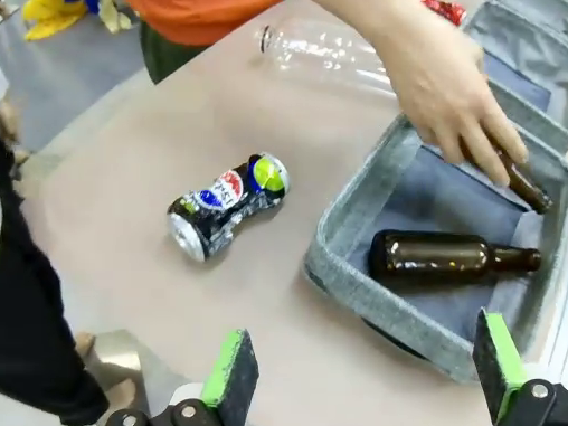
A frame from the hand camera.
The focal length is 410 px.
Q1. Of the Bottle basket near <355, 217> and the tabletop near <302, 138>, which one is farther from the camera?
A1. the tabletop

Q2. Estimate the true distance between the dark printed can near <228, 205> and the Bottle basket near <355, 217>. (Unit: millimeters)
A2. ~135 mm

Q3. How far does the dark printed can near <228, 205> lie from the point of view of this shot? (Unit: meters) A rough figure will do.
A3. ~0.40 m

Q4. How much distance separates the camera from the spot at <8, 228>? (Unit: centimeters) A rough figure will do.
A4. ~35 cm

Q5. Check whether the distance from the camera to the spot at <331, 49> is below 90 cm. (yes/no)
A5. yes

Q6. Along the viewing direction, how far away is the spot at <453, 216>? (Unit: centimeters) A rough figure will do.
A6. ~45 cm

